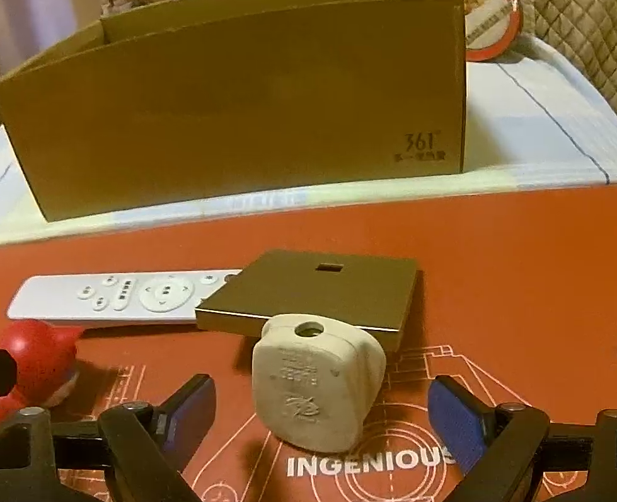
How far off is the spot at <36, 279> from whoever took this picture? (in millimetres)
Depth: 257 mm.
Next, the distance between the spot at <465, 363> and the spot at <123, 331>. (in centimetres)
Close to 17.6 cm.
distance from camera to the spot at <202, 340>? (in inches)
It's roughly 9.0 in from the lens.
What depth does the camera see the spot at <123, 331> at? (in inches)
Estimated at 9.4 in.
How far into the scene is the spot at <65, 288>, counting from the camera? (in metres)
I'd say 0.248 m.
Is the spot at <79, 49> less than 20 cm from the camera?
no
